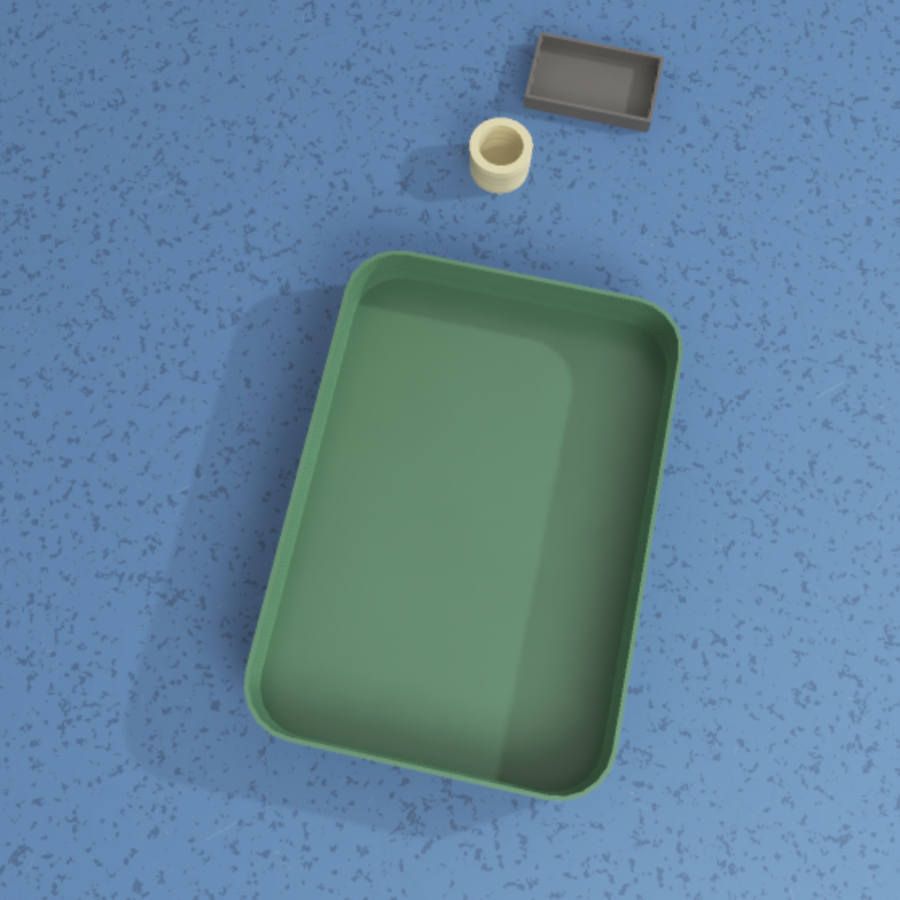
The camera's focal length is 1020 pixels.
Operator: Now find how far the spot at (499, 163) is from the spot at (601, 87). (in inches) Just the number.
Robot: 2.9
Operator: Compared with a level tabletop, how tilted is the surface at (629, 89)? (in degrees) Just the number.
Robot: 0
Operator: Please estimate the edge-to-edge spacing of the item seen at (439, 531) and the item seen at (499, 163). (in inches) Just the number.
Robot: 2.3
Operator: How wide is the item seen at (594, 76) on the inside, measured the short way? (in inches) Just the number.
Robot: 1.5
